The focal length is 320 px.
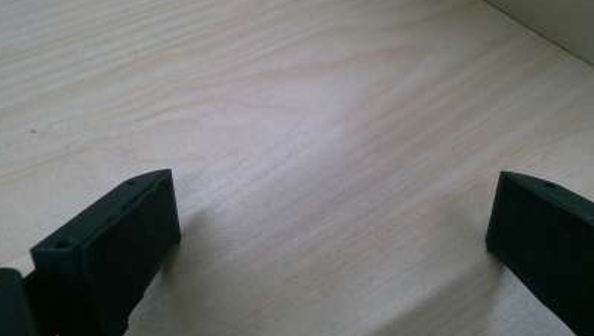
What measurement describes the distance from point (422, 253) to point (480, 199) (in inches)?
1.07

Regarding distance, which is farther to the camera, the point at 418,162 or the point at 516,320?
the point at 418,162

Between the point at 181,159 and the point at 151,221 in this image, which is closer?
the point at 151,221

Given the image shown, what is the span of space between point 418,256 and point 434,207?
1.7 cm

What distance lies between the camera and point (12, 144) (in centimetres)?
11.3

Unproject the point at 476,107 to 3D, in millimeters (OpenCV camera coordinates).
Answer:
(66, -22, 116)

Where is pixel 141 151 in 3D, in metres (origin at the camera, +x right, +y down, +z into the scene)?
(-0.053, -0.006, 0.111)

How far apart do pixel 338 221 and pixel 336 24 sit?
0.086 metres

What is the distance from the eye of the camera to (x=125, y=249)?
0.065 metres

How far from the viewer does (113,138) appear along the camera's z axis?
114 mm

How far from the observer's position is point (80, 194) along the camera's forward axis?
0.104 meters

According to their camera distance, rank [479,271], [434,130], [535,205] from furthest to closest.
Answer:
1. [434,130]
2. [479,271]
3. [535,205]

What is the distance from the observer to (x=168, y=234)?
8.1 centimetres

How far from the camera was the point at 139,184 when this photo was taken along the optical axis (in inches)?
3.02

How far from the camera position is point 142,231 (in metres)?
0.071

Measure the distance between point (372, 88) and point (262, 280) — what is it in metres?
0.079

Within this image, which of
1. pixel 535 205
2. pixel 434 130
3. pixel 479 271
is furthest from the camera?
pixel 434 130

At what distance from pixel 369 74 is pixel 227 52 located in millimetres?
58

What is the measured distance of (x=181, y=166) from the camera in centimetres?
10.8

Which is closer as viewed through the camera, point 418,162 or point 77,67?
point 418,162

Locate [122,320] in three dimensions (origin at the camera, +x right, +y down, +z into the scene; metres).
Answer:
(-0.034, 0.030, 0.064)

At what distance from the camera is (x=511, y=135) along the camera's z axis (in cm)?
11.0

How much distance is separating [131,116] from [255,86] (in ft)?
0.152
